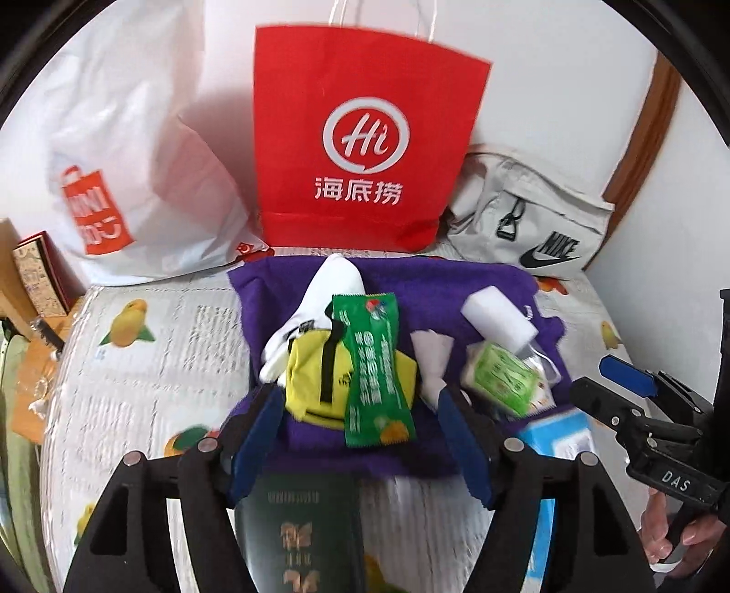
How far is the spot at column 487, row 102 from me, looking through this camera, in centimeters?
30.1 centimeters.

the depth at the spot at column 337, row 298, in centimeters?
23.7 centimeters.

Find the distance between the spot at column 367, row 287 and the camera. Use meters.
0.312 meters.

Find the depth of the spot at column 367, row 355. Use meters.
0.224 meters.

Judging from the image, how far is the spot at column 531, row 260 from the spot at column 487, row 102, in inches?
10.2 inches.

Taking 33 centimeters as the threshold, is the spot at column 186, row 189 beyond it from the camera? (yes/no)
No.

